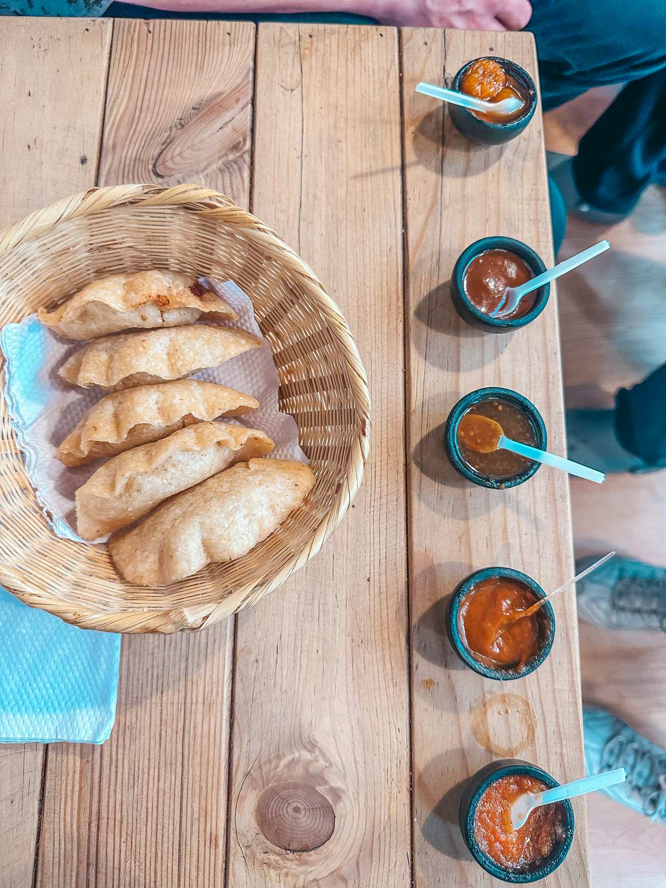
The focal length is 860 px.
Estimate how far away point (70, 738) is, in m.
0.541
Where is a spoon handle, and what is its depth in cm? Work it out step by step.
Pixel: (545, 279)
Opposite edges: (490, 313), (608, 241)
Span in the image = sqrt((608 - 490)**2 + (313 - 241)**2) = 138 px
Actual span ~ 9.0 cm
Depth = focal length * actual span / span in the image = 860 * 9.0 / 138 = 56.1 cm
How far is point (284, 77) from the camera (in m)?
0.632
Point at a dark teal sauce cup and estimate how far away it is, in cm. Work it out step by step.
Pixel: (470, 812)
Opposite edges: (482, 768), (543, 877)
Span in the image = sqrt((543 - 482)**2 + (877 - 768)**2) = 125 px
Actual span ~ 7.6 cm
Depth = focal length * actual span / span in the image = 860 * 7.6 / 125 = 52.3 cm
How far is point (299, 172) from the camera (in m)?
0.622
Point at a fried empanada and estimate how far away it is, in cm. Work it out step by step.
Pixel: (211, 521)
Opposite edges: (117, 568), (311, 470)
Span in the image = sqrt((311 - 117)**2 + (568 - 470)**2) = 217 px
Actual span ~ 13.4 cm
Depth = focal length * actual span / span in the image = 860 * 13.4 / 217 = 53.1 cm
